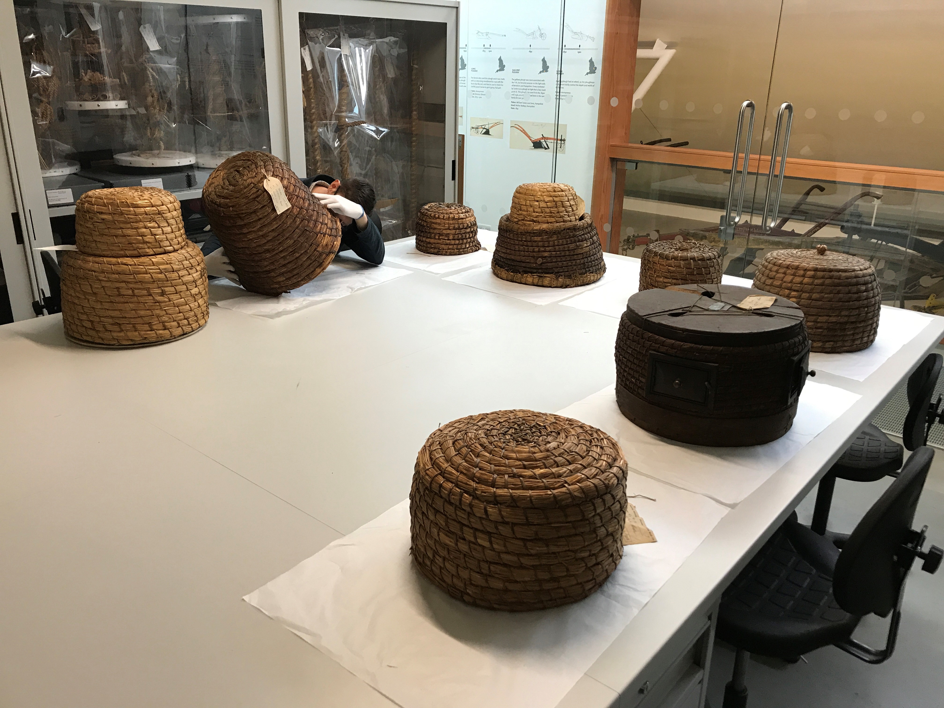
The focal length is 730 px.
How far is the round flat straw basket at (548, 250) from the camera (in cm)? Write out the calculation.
Endpoints: (491, 260), (603, 260)
Real size ≈ 34.1 cm
Apparent size = 603 - 491 = 112 px
Depth = focal length * real size / apparent size = 730 * 34.1 / 112 = 222.3 cm
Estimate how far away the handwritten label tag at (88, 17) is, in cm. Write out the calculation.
Endpoints: (93, 2), (93, 31)
Real size ≈ 8.9 cm
Apparent size = 31 - 2 = 29 px
Depth = focal length * real size / apparent size = 730 * 8.9 / 29 = 224.0 cm
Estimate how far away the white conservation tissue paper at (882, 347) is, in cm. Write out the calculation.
Endpoints: (809, 368), (933, 317)
Real size ≈ 32.5 cm
Apparent size = sqrt((933 - 809)^2 + (368 - 317)^2) = 134 px
Depth = focal length * real size / apparent size = 730 * 32.5 / 134 = 177.1 cm
